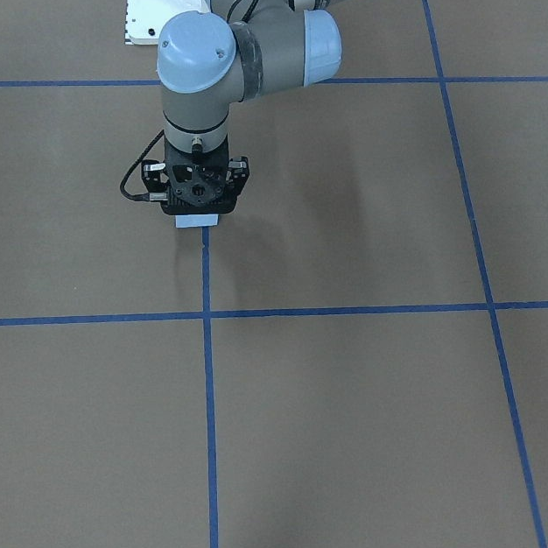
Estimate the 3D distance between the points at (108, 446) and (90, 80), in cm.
57.3
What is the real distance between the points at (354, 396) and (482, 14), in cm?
73.2
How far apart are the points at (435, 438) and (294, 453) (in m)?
0.184
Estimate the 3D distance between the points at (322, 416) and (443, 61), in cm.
63.9
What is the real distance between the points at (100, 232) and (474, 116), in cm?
62.9
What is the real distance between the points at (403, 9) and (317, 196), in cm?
41.7
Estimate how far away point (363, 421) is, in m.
0.782
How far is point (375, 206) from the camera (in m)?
0.918
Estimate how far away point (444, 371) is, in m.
0.816
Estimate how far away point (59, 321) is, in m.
0.818
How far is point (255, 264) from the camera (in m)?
0.870
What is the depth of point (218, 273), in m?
0.857
